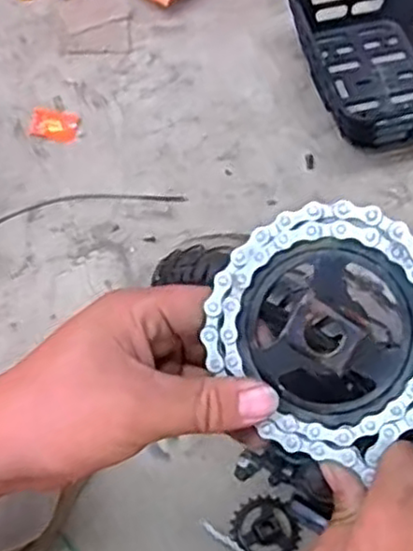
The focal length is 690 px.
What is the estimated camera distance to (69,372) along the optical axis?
0.285m

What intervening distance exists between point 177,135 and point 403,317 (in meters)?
0.847

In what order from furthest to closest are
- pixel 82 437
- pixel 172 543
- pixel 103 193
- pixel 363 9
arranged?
1. pixel 363 9
2. pixel 103 193
3. pixel 172 543
4. pixel 82 437

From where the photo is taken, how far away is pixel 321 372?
29.6cm

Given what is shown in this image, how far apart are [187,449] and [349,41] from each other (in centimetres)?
71.6

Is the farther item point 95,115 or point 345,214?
point 95,115

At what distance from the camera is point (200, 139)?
3.565 feet

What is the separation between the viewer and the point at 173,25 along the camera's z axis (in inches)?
46.65

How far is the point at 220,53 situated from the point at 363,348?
0.947 meters

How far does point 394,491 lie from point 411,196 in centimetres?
83.5

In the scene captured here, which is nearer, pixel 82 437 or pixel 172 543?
pixel 82 437

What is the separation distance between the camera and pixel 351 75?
3.721ft

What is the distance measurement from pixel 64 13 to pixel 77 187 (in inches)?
12.96

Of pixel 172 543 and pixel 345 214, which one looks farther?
pixel 172 543

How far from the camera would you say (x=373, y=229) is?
0.290 metres

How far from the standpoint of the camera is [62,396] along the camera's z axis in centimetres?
27.9

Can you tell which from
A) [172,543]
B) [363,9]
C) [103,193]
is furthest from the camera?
[363,9]

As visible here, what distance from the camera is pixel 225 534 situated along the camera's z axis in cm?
80.9

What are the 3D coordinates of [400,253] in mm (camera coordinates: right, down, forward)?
(81, -9, 287)

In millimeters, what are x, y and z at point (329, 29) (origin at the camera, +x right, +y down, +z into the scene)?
(201, -394, 1171)

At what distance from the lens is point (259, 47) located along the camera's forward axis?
45.85 inches

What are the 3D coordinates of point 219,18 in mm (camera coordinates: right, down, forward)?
(23, -415, 1195)

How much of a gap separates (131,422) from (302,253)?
0.333ft
